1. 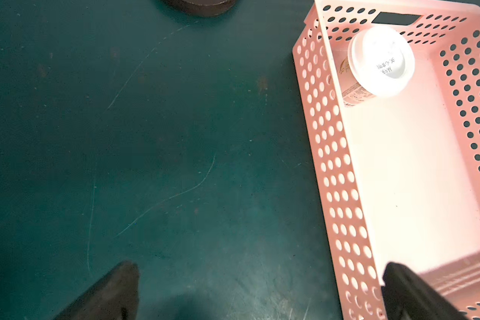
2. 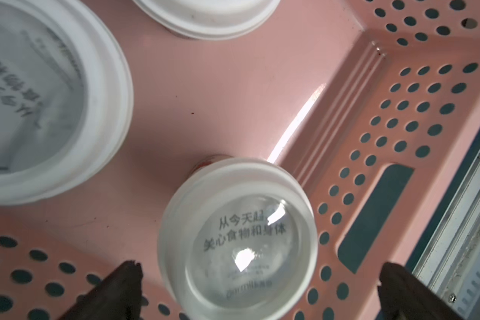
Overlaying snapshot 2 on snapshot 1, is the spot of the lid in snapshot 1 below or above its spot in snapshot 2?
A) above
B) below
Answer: A) above
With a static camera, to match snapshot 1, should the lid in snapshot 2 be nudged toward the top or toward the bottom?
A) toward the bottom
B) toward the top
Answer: B) toward the top
